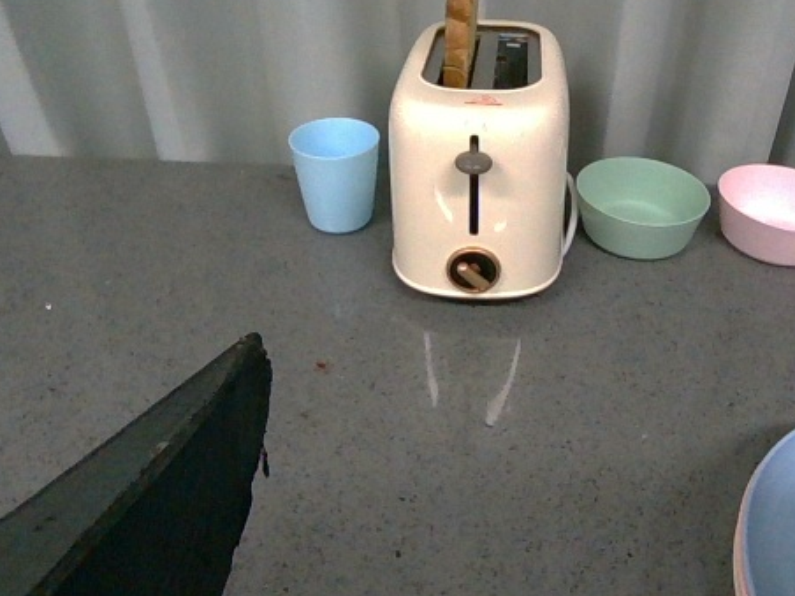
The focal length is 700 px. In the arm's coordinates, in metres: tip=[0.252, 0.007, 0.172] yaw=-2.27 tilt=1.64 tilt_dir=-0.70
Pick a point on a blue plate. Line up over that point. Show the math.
Blue plate: at (788, 549)
Going straight down, the gripper lands: below the picture
Error right in the picture ≈ 0.153 m
Error up in the picture ≈ 0.166 m
Picture right, in the arm's axes = (cos(yaw), sin(yaw)) = (cos(-2.27), sin(-2.27)) = (-0.644, -0.765)
Picture up, in the arm's axes = (-sin(yaw), cos(yaw)) = (0.765, -0.644)
Move = error right × picture right + error up × picture up = 0.153 × (-0.644, -0.765) + 0.166 × (0.765, -0.644) = (0.028, -0.224) m
Goal = tip + move = (0.252, 0.007) + (0.028, -0.224) = (0.280, -0.217) m
Distance to move = √(0.028² + (-0.224)²) = 0.226 m
Lined up before moving (within 0.02 m)? 0.226 ≥ 0.02, so no
